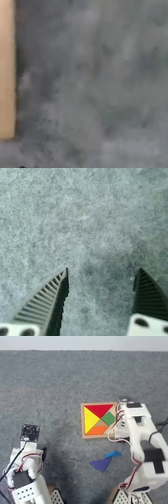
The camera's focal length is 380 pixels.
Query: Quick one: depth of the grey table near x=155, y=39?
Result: 105 millimeters
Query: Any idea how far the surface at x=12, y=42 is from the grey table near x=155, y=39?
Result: 37 millimeters
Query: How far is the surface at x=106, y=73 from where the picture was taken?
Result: 109 millimeters
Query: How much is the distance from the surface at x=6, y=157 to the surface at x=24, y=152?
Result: 7 millimeters
